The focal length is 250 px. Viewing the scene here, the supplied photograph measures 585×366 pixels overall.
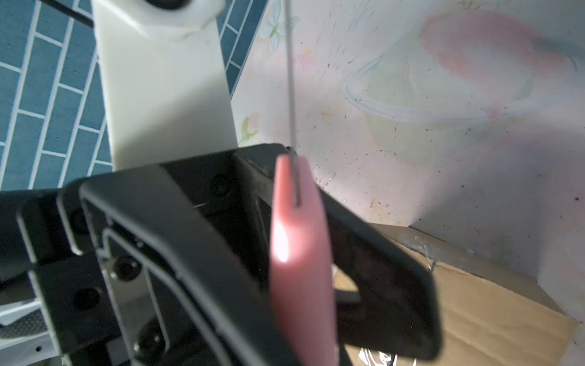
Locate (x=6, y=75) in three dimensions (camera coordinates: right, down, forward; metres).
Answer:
(-0.463, -0.162, 0.436)

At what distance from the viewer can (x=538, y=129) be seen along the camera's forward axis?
272mm

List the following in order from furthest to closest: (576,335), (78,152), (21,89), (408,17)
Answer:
(78,152) → (21,89) → (408,17) → (576,335)

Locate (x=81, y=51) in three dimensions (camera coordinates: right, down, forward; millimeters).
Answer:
(-378, -220, 480)

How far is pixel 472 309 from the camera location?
0.485ft

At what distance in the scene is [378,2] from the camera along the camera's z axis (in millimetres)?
421

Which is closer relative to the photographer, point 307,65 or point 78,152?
point 307,65

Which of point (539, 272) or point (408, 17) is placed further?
point (408, 17)

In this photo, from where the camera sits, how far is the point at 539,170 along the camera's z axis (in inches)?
10.48

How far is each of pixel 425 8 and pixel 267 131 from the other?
329 millimetres

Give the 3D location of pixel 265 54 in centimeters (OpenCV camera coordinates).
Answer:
(-6.0, -27.0, 58.9)

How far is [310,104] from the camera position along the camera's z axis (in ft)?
1.575

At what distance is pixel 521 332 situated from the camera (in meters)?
0.134

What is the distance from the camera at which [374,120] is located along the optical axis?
1.297ft

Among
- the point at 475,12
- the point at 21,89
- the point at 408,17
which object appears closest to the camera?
the point at 475,12

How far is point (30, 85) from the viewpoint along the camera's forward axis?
0.457 m

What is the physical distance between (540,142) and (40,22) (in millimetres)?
724

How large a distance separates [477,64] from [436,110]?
0.066 metres

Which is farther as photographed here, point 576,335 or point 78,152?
point 78,152

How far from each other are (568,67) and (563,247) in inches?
6.97

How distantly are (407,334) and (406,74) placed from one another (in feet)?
1.257

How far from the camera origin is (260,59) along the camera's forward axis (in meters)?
0.596
